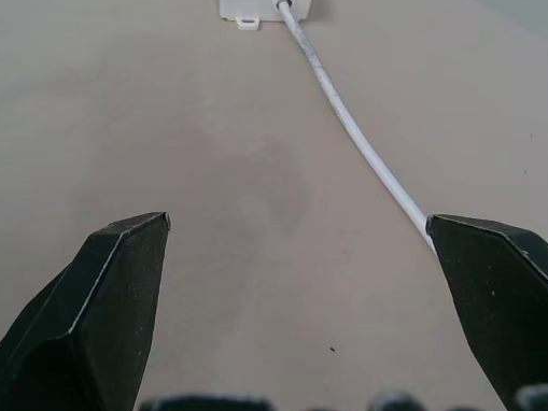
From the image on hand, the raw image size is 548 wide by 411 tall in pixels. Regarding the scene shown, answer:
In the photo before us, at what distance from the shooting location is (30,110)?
0.218 meters

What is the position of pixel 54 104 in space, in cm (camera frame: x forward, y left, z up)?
(22.2, 11.8, 5.4)

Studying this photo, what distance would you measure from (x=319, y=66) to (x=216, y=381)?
18.6cm

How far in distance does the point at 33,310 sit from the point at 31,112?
19.1 cm

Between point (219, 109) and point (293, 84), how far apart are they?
0.166 ft

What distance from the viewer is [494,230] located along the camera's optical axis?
0.078m

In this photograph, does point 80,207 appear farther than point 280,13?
No

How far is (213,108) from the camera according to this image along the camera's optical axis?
0.241m

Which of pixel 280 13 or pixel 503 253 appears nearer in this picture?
pixel 503 253

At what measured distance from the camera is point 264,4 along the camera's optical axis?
0.889 ft

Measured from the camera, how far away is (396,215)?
22.5 cm

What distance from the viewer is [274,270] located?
200 millimetres

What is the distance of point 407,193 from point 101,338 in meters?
0.191

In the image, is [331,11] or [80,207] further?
[331,11]

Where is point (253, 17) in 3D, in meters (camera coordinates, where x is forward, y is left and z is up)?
(0.276, 0.013, 0.125)

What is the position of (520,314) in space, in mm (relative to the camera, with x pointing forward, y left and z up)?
(72, -41, -18)

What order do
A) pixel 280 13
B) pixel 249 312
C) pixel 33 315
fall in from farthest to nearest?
pixel 280 13 → pixel 249 312 → pixel 33 315

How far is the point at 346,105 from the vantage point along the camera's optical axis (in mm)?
254

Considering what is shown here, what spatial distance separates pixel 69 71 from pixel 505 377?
9.70 inches

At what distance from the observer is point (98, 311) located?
0.064 m

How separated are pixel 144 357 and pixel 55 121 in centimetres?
17.7

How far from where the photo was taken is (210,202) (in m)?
0.212

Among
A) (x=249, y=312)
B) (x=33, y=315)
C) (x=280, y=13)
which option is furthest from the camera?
(x=280, y=13)
